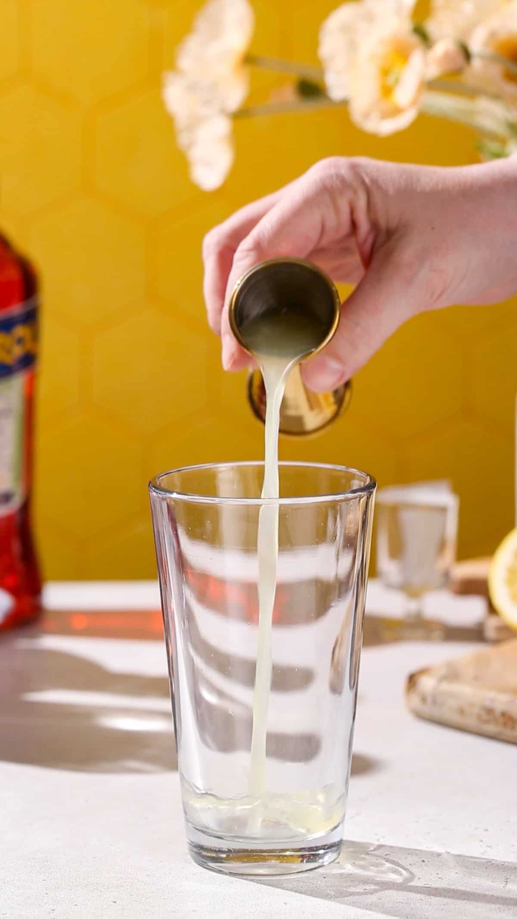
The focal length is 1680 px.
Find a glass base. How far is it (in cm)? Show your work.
Position in the image: (263, 855)
Edges: (191, 855), (338, 855)
Size in pixels = 338 - 191 = 147 px
Real size ~ 5.6 cm
Depth = focal length * real size / size in pixels = 1680 * 5.6 / 147 = 64.0 cm
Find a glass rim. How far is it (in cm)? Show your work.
Position in the image: (263, 502)
Edges: (148, 485), (375, 484)
Size in pixels = sqrt((375 - 148)**2 + (485 - 484)**2) = 227 px
Real size ~ 8.5 cm
Depth = focal length * real size / size in pixels = 1680 * 8.5 / 227 = 62.9 cm
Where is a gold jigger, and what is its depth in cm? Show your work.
Position in the image: (308, 299)
Edges: (276, 258), (309, 433)
Size in pixels = sqrt((309 - 276)**2 + (433 - 258)**2) = 178 px
Real size ~ 7.5 cm
Depth = focal length * real size / size in pixels = 1680 * 7.5 / 178 = 70.8 cm
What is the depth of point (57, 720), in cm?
83.4
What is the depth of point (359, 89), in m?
0.950
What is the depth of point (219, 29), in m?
1.047
